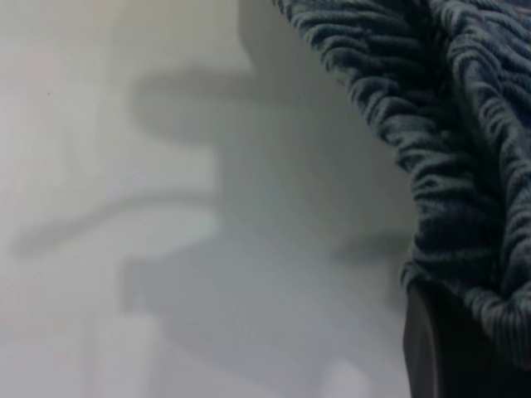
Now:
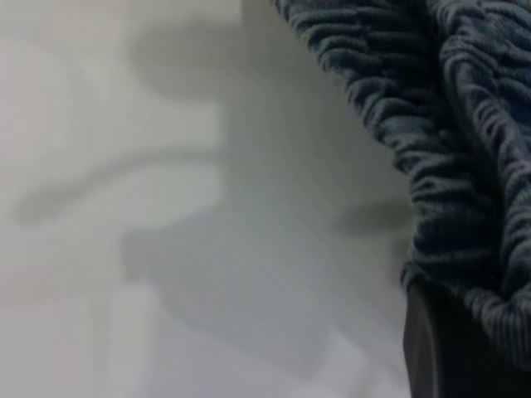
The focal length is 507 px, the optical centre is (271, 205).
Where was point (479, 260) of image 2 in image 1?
moved
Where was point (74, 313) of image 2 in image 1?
[69, 373]
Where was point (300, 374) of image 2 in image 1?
out of view
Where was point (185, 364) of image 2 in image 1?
out of view
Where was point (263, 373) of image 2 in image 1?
out of view
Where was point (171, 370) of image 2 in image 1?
out of view
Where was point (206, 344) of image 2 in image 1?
out of view
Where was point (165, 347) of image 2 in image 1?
out of view
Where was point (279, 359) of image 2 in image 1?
out of view
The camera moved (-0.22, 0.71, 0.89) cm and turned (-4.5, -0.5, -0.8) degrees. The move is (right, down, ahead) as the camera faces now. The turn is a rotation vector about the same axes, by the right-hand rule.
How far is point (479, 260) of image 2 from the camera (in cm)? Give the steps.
Match in image 1: it moved, so can't triangulate
Depth by eye ≈ 12.2 cm
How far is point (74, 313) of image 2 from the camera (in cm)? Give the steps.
Match in image 1: (69, 373)
Lens distortion: small
Corrected for the turn = (69, 373) rotated by (4.5, 0.5, 0.8) degrees = (77, 327)
Shift in y = 327 - 313 = 14 px
Pixels from centre = 327 - 205 = 122 px
Depth = (focal length · move down - pixels from centre · move ahead) / shift = (507 · 0.71 - 122 · 0.89) / 14 = (359.97 - 108.58) / 14 = 251.39 / 14 = 18.0 cm
